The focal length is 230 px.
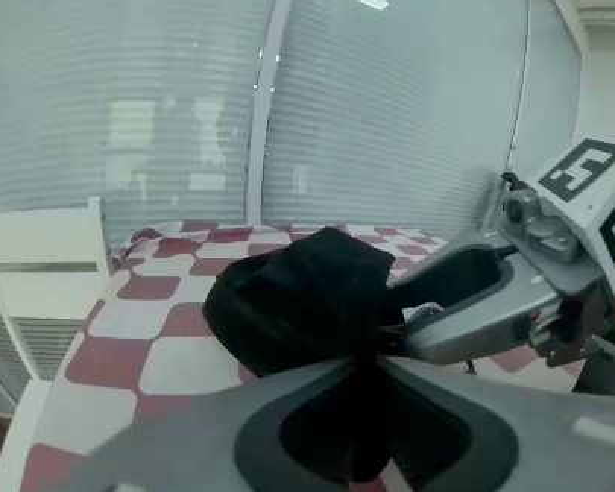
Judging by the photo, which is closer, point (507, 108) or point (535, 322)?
point (535, 322)

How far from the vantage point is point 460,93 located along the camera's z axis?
0.595 m

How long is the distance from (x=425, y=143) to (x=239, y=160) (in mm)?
568

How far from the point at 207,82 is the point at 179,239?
1.106 ft

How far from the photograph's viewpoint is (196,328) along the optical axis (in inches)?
9.77

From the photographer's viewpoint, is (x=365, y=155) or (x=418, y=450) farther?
(x=365, y=155)

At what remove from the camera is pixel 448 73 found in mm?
557

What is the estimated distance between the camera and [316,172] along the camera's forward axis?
593 mm

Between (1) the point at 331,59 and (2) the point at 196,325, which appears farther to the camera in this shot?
(1) the point at 331,59

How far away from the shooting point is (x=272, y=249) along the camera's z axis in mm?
474

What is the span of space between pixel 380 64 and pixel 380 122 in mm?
166

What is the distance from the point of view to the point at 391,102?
1.846 ft

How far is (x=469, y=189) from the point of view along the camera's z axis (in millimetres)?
775

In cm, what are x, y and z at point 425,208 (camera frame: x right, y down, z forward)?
(42.2, -13.7, 74.4)

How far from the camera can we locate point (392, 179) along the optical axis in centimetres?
66.1

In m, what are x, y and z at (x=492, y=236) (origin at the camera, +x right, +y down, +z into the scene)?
(0.143, -0.008, 0.142)

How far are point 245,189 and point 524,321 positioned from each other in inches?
22.26
